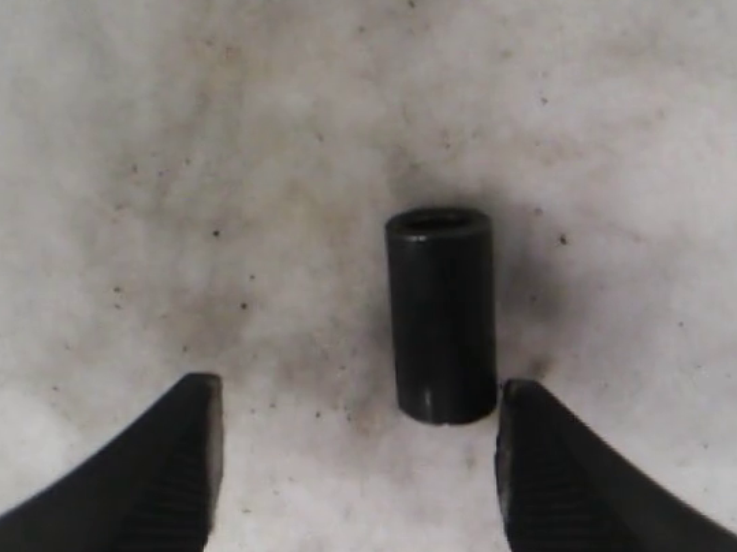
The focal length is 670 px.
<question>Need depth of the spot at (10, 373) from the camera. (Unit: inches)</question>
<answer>5.2 in</answer>
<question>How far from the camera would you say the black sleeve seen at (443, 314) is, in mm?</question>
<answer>112 mm</answer>
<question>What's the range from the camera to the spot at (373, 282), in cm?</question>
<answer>12.6 cm</answer>
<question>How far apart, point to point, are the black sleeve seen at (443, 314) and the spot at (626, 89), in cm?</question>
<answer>4.9 cm</answer>
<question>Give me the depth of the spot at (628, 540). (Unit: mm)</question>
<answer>72 mm</answer>
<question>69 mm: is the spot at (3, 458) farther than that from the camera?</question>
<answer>Yes</answer>
